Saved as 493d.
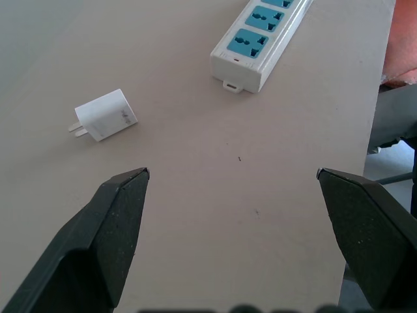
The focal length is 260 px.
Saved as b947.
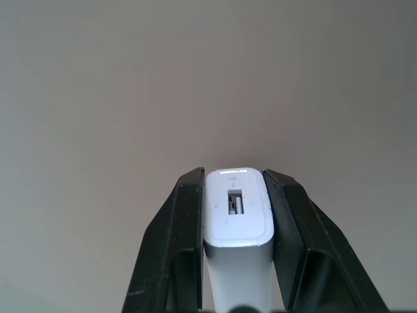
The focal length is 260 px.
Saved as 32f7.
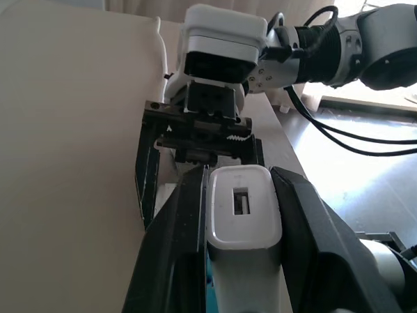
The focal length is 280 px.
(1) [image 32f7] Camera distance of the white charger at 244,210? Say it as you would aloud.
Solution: three inches
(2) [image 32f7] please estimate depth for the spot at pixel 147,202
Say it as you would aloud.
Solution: seven inches
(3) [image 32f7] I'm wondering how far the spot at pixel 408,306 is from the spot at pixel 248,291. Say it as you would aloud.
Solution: thirteen inches
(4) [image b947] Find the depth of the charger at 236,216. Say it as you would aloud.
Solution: three inches
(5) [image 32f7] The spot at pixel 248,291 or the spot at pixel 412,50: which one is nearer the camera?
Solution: the spot at pixel 248,291
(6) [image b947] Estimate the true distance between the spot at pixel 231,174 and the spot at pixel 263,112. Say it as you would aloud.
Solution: one inch
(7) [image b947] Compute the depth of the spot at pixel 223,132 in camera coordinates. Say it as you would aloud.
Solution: four inches
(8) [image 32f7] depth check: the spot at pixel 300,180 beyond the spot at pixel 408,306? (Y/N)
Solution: N
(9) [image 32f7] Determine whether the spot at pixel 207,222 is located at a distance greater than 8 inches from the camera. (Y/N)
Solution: N
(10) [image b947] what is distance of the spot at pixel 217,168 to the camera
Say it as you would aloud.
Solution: four inches
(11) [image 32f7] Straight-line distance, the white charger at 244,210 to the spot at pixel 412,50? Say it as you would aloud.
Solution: ten inches
